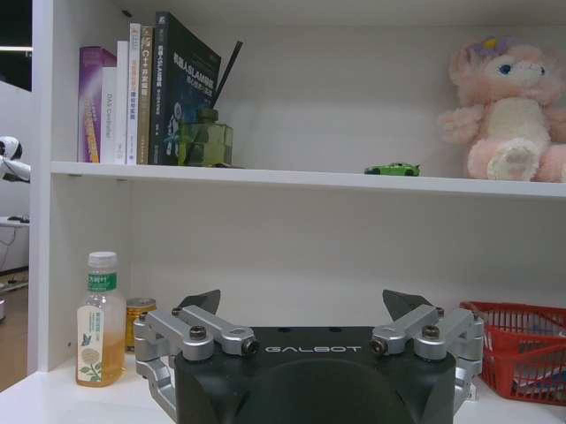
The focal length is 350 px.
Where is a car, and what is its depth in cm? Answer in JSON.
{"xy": [392, 168], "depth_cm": 52.8}
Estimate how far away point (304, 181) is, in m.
0.503
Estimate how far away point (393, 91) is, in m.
0.711
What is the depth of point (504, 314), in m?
0.698
